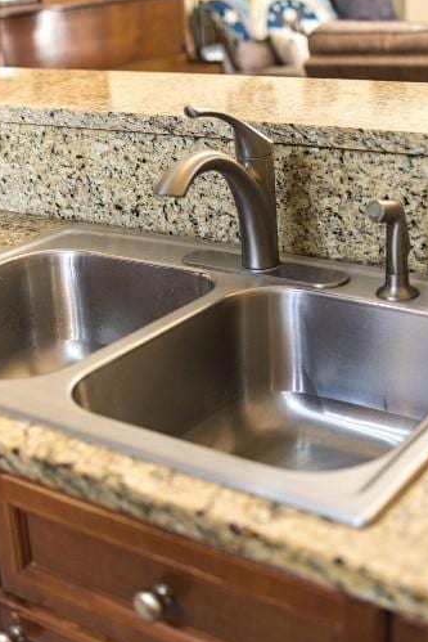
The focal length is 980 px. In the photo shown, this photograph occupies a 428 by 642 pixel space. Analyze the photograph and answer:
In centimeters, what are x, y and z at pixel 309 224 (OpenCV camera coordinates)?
(14, -14, 142)

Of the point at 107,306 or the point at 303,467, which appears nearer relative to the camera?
the point at 303,467

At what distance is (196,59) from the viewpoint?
19.0 ft

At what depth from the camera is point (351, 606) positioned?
796 mm

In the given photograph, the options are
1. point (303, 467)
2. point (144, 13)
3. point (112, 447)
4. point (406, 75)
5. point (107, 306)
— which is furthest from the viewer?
point (144, 13)

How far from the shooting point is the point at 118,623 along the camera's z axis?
993 mm

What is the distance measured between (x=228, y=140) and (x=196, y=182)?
4.0 inches

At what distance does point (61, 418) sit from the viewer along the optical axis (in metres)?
1.00

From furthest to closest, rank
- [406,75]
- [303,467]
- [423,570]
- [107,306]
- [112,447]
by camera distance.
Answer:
[406,75], [107,306], [303,467], [112,447], [423,570]

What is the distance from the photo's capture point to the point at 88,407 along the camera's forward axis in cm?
112

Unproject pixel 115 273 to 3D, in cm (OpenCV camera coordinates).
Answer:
(-15, -7, 152)

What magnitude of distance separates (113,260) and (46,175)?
0.29 metres

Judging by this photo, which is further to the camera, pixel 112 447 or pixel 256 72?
pixel 256 72

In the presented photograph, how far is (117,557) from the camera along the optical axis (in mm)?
958

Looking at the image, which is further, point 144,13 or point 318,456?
point 144,13

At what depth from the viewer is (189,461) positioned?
35.6 inches

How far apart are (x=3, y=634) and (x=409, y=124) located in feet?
2.70

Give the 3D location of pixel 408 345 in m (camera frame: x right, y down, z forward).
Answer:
(0.25, 0.03, 1.24)

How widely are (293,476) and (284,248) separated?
2.11ft

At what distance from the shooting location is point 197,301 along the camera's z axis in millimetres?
1305

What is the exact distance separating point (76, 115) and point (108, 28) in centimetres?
363

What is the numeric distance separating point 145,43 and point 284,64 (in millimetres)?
1125

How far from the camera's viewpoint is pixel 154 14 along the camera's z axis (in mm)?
5363
